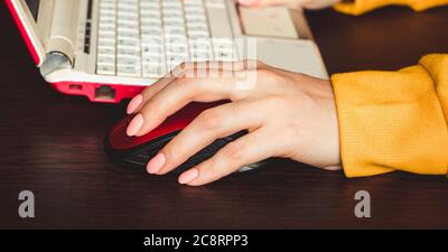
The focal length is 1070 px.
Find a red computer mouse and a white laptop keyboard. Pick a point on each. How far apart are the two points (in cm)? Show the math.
Red computer mouse: pixel (162, 138), depth ≈ 64.4 cm
White laptop keyboard: pixel (154, 24), depth ≈ 76.7 cm
Gap across the image ≈ 7.5 cm
Depth gap = 76.7 - 64.4 = 12.3 cm
Total distance = √(gap across the image² + depth gap²) = √(7.5² + 12.3²) = 14.4 cm
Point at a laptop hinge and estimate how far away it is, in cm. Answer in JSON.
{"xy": [66, 2], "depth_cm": 74.7}
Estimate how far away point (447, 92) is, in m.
0.672
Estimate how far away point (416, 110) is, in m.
0.671
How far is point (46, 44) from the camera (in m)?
0.686
